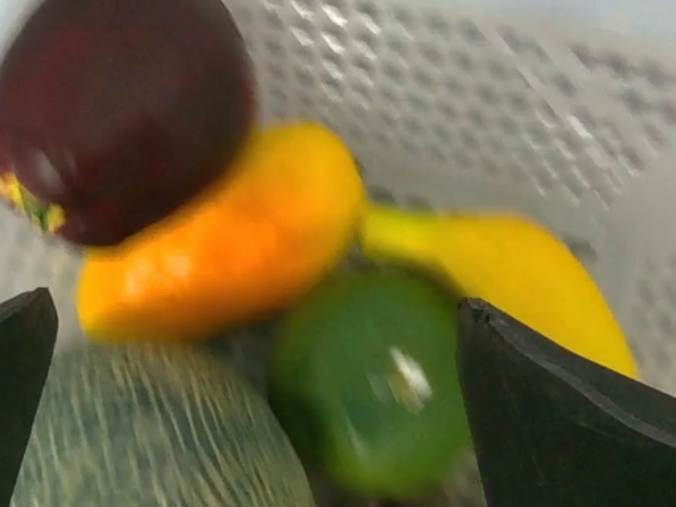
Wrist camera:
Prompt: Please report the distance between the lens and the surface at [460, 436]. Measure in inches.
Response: That's 9 in.

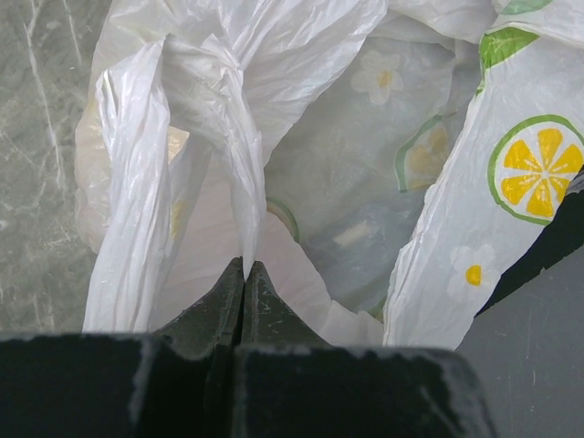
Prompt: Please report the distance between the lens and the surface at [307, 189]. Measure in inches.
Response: That's 12 in.

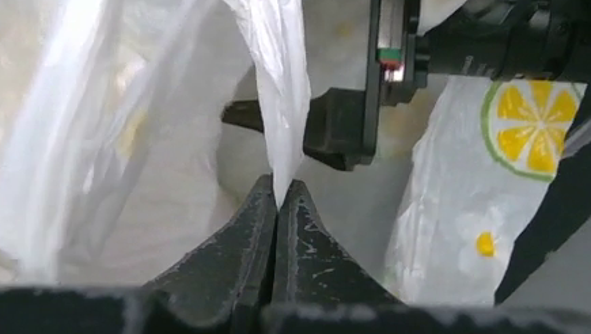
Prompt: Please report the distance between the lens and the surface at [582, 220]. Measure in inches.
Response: That's 16 in.

